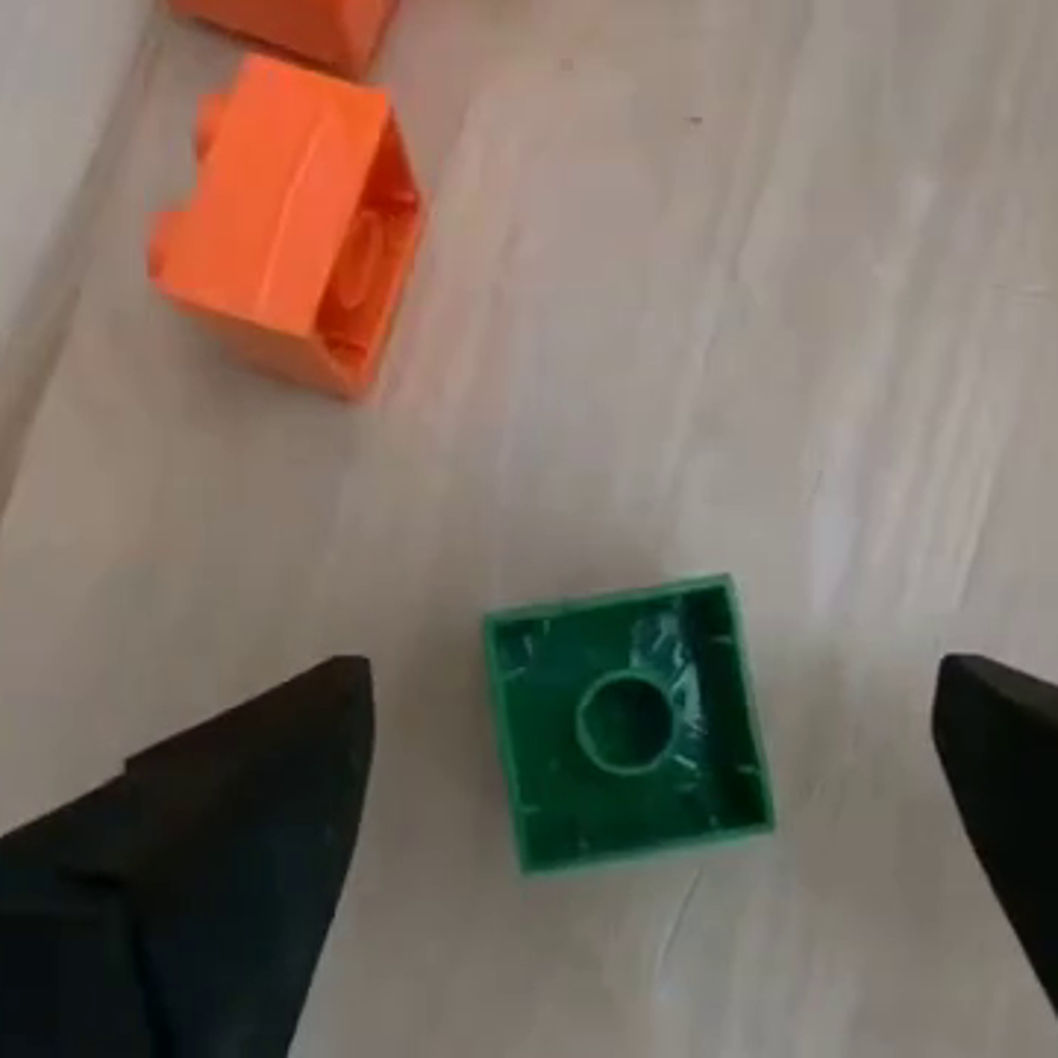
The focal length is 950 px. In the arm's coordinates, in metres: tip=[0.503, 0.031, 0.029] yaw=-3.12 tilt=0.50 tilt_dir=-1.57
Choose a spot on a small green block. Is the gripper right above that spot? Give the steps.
Small green block: pixel (624, 724)
Where the gripper would land: (657, 690)
Offset right in the picture ≈ -0.004 m
Offset up in the picture ≈ -0.004 m
Picture right, in the arm's axes = (cos(yaw), sin(yaw)) = (cos(-3.12), sin(-3.12)) = (-1.000, -0.022)
Picture up, in the arm's axes = (-sin(yaw), cos(yaw)) = (0.022, -1.000)
Move = offset right × picture right + offset up × picture up = -0.004 × (-1.000, -0.022) + (-0.004) × (0.022, -1.000) = (0.004, 0.004) m
Target = tip + move = (0.503, 0.031) + (0.004, 0.004) = (0.507, 0.035) m
Distance to move = √(0.004² + 0.004²) = 0.006 m
Lined up (within 0.02 m)? 0.006 < 0.02, so yes
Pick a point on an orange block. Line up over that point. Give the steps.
Orange block: pixel (295, 224)
Where the gripper would land: (657, 690)
Offset right in the picture ≈ -0.044 m
Offset up in the picture ≈ 0.054 m
Picture right, in the arm's axes = (cos(yaw), sin(yaw)) = (cos(-3.12), sin(-3.12)) = (-1.000, -0.022)
Picture up, in the arm's axes = (-sin(yaw), cos(yaw)) = (0.022, -1.000)
Move = offset right × picture right + offset up × picture up = -0.044 × (-1.000, -0.022) + 0.054 × (0.022, -1.000) = (0.045, -0.053) m
Target = tip + move = (0.503, 0.031) + (0.045, -0.053) = (0.548, -0.022) m
Distance to move = √(0.045² + (-0.053)²) = 0.070 m
Lined up to begin with (within 0.02 m)? 0.070 ≥ 0.02, so no
